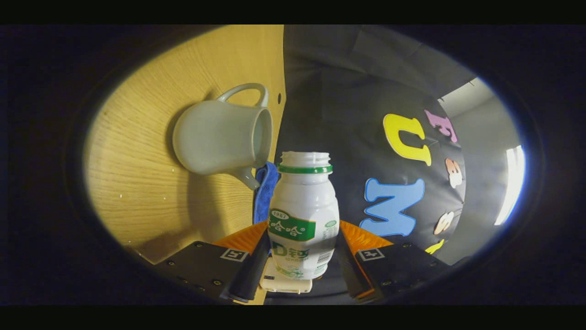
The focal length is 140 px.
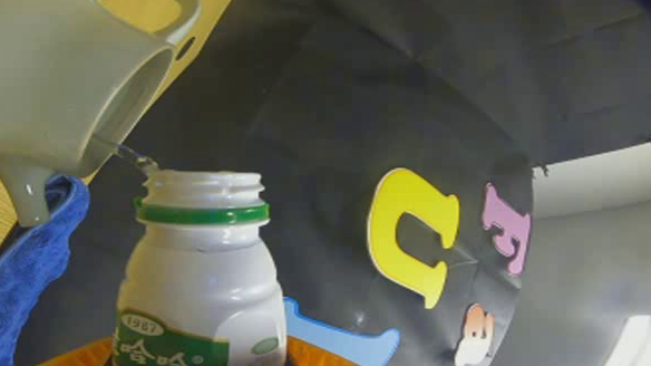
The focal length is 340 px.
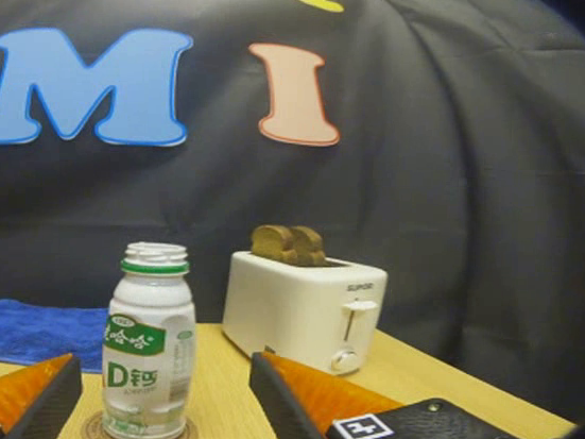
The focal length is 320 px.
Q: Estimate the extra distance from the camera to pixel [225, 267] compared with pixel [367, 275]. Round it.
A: 0.16 m
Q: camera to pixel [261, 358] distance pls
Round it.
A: 0.14 m
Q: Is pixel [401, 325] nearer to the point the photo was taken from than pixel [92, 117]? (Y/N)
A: N
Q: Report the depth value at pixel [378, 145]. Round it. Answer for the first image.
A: 0.50 m
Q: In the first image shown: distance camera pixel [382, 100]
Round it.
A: 0.46 m
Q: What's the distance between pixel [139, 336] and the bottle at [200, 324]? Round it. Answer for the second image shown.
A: 0.02 m
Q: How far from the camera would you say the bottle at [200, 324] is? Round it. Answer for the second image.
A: 0.08 m
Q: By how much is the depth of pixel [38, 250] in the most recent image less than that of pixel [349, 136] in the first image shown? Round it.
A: 0.15 m
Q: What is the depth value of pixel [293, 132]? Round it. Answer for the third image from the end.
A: 0.56 m
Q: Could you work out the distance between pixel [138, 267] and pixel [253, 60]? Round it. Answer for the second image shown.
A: 0.58 m
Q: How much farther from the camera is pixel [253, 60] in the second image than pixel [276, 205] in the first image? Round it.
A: 0.49 m
